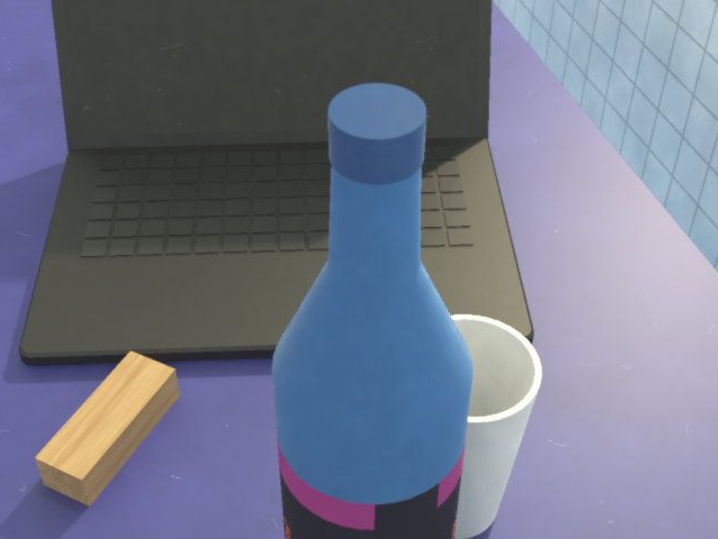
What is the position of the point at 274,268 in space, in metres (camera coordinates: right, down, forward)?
(-0.056, 0.000, 0.695)

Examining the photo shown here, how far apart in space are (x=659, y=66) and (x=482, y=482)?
2.246 ft

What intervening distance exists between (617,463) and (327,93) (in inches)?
13.74

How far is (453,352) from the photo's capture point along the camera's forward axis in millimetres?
382

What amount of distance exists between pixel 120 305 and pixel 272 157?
17.8 cm

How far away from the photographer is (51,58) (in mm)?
906

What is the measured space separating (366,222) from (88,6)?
1.633ft

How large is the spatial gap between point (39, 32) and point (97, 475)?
51.2 cm

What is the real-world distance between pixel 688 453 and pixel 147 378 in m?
0.311

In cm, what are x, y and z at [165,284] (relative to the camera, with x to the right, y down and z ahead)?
(-12.6, 1.0, 68.4)

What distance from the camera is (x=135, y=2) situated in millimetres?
757

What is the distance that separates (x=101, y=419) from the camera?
586mm

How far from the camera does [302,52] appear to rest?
30.52 inches

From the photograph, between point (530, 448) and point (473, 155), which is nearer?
point (530, 448)

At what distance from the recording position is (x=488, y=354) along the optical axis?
53.5 cm

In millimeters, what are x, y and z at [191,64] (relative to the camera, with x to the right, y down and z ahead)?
(-123, -150, 774)

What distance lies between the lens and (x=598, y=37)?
46.72 inches

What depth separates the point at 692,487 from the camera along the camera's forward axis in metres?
0.585

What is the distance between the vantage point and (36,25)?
3.110 feet
